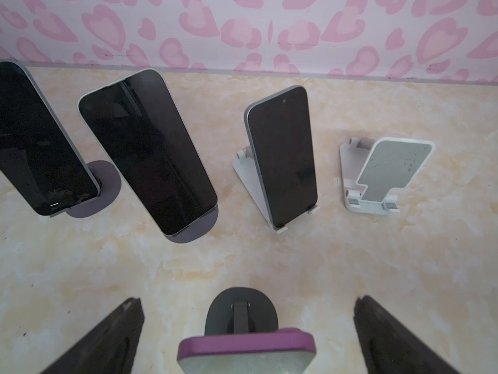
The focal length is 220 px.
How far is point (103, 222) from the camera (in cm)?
30.3
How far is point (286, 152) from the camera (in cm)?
23.9
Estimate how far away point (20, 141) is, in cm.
22.6
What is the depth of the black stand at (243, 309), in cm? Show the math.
Real size: about 7.8 cm
Opposite edges: (208, 312), (275, 308)
Size in the image = sqrt((275 - 208)^2 + (312 - 308)^2) = 67 px
Depth = focal length * real size / size in the image = 220 * 7.8 / 67 = 25.6 cm
